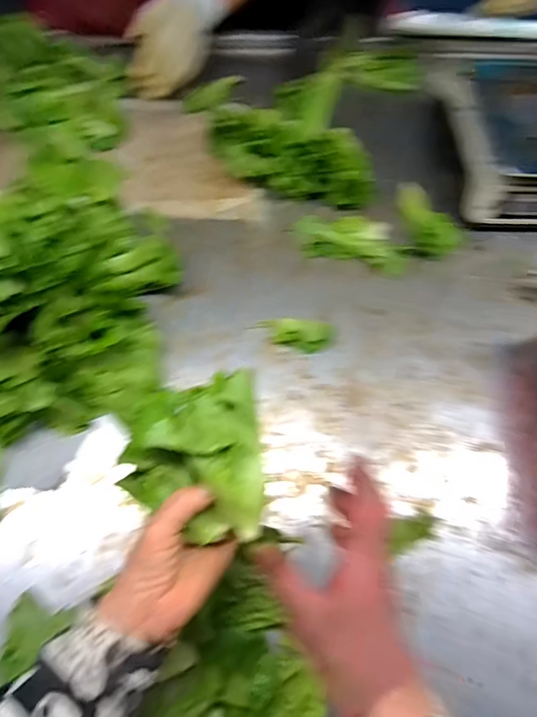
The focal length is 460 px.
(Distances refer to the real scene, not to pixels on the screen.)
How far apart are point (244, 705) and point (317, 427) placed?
0.282m

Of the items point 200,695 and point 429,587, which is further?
point 429,587

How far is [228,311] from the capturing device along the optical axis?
2.034 feet

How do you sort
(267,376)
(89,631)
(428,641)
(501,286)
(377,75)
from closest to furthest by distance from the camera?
1. (89,631)
2. (428,641)
3. (267,376)
4. (501,286)
5. (377,75)

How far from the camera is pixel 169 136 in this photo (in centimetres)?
73.2

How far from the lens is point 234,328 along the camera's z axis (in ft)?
2.014

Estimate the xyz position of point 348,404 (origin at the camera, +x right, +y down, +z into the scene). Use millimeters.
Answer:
(97, 56, 574)

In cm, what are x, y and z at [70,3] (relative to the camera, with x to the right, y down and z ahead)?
(-32.8, -58.6, 72.7)

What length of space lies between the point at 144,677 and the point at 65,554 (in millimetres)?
202

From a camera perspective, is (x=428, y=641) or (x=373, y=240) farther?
(x=373, y=240)

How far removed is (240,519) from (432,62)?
992 millimetres

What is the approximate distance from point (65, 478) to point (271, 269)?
1.239ft

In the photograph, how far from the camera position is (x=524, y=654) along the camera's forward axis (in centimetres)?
48.2

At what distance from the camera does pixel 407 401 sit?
0.575 metres

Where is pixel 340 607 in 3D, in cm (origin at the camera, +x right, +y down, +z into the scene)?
(4.5, 15.9, 29.8)

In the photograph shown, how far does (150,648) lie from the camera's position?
329mm

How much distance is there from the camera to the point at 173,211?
671mm

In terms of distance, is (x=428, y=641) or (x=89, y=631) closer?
(x=89, y=631)

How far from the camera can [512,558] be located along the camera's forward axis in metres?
0.521

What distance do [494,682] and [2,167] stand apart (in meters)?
0.911

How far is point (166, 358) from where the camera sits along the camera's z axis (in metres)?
0.574

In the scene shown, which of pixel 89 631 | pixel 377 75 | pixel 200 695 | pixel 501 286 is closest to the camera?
pixel 89 631

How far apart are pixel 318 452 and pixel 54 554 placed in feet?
1.017
